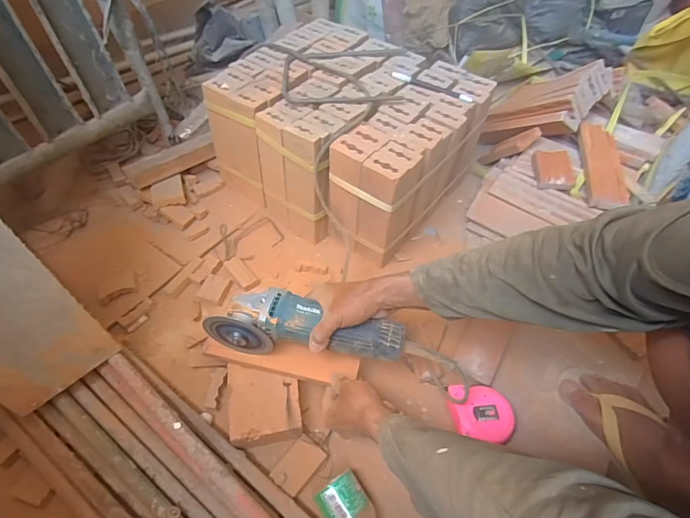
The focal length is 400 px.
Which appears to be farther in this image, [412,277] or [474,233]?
[474,233]

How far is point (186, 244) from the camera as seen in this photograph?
0.768 meters

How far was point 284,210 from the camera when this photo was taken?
0.771 m

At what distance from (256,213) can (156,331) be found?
1.003 feet

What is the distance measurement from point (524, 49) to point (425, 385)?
99.3 centimetres

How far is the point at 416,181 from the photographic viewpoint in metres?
0.644

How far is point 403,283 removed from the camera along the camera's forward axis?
49.6 cm

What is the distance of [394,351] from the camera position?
0.517 m

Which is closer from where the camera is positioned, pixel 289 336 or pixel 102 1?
pixel 289 336

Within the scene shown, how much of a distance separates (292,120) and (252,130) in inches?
3.55

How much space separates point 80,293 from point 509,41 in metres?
1.256

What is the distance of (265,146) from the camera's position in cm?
69.9

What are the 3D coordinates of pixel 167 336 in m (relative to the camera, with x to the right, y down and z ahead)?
(-0.306, 0.133, 0.664)

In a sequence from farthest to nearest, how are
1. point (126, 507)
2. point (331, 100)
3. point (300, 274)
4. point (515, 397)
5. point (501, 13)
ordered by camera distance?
point (501, 13)
point (300, 274)
point (331, 100)
point (515, 397)
point (126, 507)

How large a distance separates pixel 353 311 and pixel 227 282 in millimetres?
317

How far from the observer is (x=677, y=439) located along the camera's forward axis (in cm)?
47.0

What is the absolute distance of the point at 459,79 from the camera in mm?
748

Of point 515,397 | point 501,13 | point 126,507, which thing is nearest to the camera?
point 126,507

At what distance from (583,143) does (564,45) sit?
1.804ft

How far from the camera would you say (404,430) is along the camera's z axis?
39.8cm

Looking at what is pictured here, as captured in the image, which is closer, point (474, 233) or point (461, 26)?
point (474, 233)

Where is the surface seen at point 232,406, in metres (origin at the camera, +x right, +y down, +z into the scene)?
(-0.161, 0.210, 0.547)

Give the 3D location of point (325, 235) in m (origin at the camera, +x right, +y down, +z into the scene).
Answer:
(-0.041, -0.046, 0.800)
